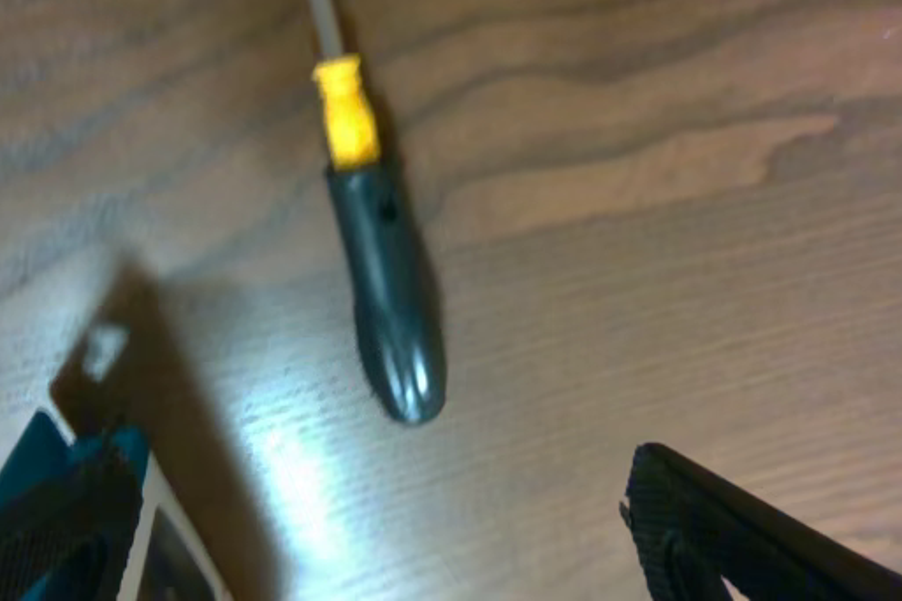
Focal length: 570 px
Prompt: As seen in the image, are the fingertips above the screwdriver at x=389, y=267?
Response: No

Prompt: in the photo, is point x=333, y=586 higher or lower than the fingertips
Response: Lower

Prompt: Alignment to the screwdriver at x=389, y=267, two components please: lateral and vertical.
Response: 0.3 cm right, then 1.5 cm up

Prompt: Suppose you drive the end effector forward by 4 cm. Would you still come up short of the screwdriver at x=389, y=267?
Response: Yes

